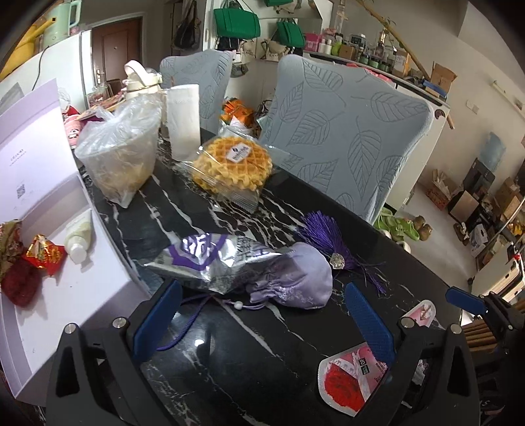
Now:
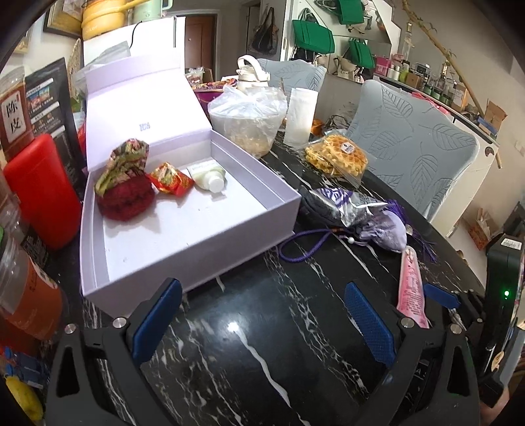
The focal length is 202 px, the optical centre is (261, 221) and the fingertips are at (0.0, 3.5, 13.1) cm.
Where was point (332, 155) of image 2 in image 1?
[214, 171]
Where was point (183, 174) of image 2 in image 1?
[53, 244]
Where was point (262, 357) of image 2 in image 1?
out of view
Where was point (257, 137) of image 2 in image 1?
[122, 171]
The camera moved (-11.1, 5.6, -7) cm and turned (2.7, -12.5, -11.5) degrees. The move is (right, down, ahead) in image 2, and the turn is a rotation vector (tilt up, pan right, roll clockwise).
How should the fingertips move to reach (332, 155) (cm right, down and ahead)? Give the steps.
Match in image 1: (214, 171)
Lens distortion: too large to triangulate
Estimated depth ≈ 31.1 cm
Right of the camera ≈ 11.9 cm
Down from the camera ≈ -11.1 cm
Offset = (right, down, depth) - fingertips = (11.9, -11.1, 31.1) - (0.0, 3.5, 13.1) = (11.9, -14.6, 18.0) cm
If I closed now, would that point be between the fingertips? no
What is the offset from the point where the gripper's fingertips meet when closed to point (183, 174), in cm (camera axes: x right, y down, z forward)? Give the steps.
Match in image 1: (53, 244)
Lens distortion: too large to triangulate
Estimated depth ≈ 26.5 cm
Right of the camera ≈ -11.1 cm
Down from the camera ≈ -6.8 cm
Offset = (right, down, depth) - fingertips = (-11.1, -6.8, 26.5) - (0.0, 3.5, 13.1) = (-11.1, -10.3, 13.4) cm
If I closed now, would that point be between the fingertips? no
